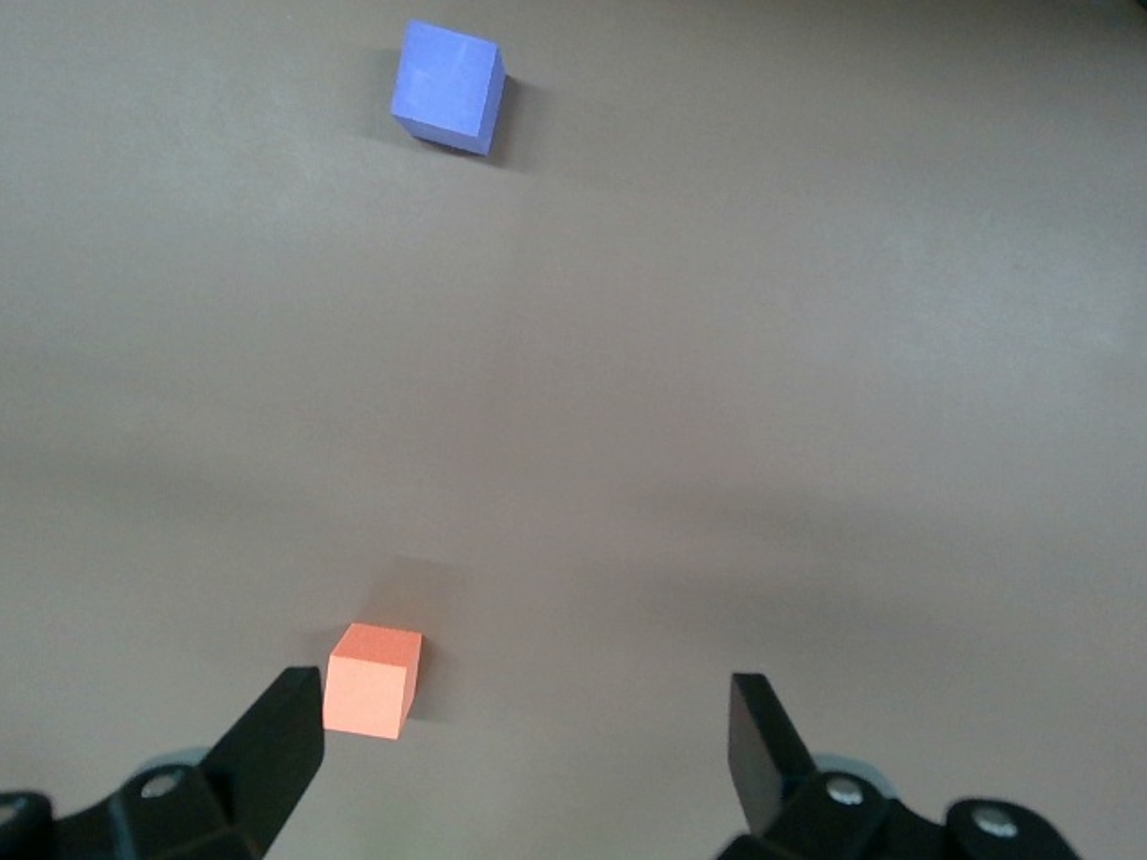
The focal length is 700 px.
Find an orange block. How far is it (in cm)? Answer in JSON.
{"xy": [371, 670], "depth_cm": 53.2}
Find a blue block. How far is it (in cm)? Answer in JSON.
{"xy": [452, 72], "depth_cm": 45.1}
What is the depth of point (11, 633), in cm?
58.0
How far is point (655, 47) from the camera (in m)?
0.508
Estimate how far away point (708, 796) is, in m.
0.624
